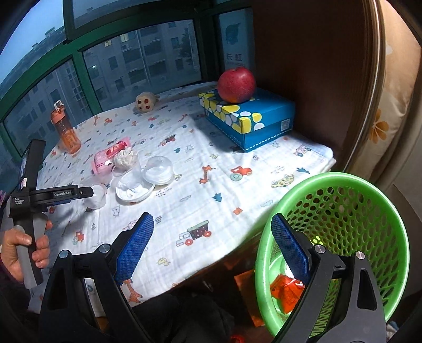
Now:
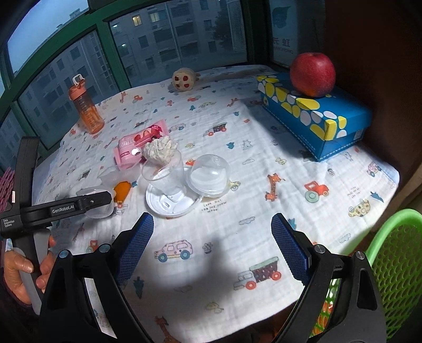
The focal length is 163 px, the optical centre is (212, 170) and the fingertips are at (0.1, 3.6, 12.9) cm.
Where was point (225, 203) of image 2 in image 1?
[170, 189]
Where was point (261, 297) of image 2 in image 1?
[197, 250]
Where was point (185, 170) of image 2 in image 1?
[142, 170]
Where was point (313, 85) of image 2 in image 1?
[233, 94]
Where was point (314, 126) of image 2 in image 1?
[234, 125]
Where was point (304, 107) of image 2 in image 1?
[226, 112]
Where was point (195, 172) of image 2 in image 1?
[149, 170]
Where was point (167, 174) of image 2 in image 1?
[131, 175]
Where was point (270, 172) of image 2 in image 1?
[204, 165]
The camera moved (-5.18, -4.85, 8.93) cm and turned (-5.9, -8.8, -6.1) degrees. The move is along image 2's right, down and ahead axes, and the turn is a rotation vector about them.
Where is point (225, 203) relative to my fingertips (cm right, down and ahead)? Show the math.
Same point in image 1: (170, 189)
Lens distortion: small
Without the rotation = (170, 189) rotated by (5.9, 8.8, 6.1) degrees = (195, 169)
Disparity in y = 169 - 203 = -34 px
Pixels from centre = 169 - 170 = -1 px
Depth = (focal length * move down - pixels from centre * move ahead) / disparity = (163 * (-4.85) - (-1) * 8.93) / (-34) = (-790.55 - (-8.93)) / (-34) = -781.62 / (-34) = 23.0 cm
Right of the camera = (x - centre x) * depth / focal length = (225 - 212) * 23.0 / 163 = 1.8 cm
Down from the camera = (y - centre y) * depth / focal length = (203 - 170) * 23.0 / 163 = 4.7 cm
Offset = (right, down, depth) - fingertips = (1.8, 4.7, 23.0) - (0.1, 3.6, 12.9) = (1.7, 1.1, 10.1) cm
Is that point where the fingertips would close? no
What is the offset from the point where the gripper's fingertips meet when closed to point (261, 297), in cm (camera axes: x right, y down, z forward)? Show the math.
Same point in image 1: (197, 250)
Lens distortion: too large to triangulate
Estimated depth ≈ 13.1 cm
Right of the camera ≈ 5.4 cm
Down from the camera ≈ 13.8 cm
Offset = (right, down, depth) - fingertips = (5.4, 13.8, 13.1) - (0.1, 3.6, 12.9) = (5.3, 10.2, 0.2) cm
Is that point where the fingertips would close? no
